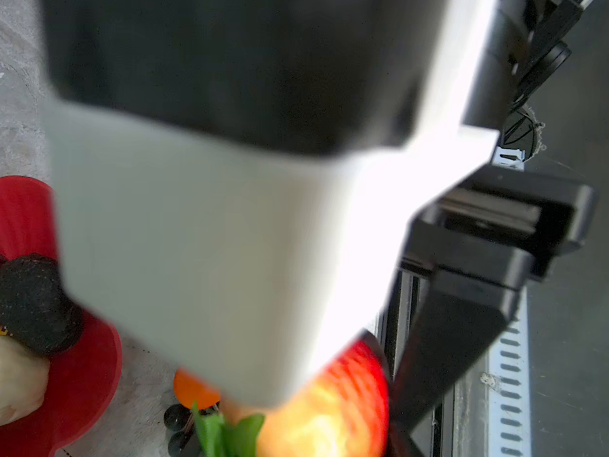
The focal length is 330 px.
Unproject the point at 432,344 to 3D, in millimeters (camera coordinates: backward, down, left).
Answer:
(-90, 30, -35)

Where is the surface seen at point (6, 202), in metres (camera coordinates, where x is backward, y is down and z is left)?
(-0.281, -0.021, 0.258)

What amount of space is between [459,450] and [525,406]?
0.076 m

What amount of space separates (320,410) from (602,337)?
1.286 ft

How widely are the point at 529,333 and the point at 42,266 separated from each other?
43.6 cm

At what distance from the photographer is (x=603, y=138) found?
416 millimetres

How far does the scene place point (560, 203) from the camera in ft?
0.279

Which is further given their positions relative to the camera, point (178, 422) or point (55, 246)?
point (55, 246)

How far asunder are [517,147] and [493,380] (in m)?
0.252

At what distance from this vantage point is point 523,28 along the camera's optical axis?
0.108 metres

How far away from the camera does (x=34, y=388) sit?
0.235m

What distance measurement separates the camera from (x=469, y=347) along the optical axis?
0.086m

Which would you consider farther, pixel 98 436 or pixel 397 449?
pixel 98 436

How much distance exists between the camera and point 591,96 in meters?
0.438

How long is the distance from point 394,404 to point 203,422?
54mm

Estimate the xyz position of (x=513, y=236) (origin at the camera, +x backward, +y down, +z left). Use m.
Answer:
(-0.092, 0.002, -0.058)

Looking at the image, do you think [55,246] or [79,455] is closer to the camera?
[79,455]

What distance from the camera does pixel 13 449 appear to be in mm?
228

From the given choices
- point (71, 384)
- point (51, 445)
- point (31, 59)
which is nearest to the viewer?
point (51, 445)

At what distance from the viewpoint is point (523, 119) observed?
0.401 m

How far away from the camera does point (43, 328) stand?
239 mm

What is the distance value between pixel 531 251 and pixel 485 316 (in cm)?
2.4

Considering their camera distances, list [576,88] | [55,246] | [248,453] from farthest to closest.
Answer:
[576,88], [55,246], [248,453]
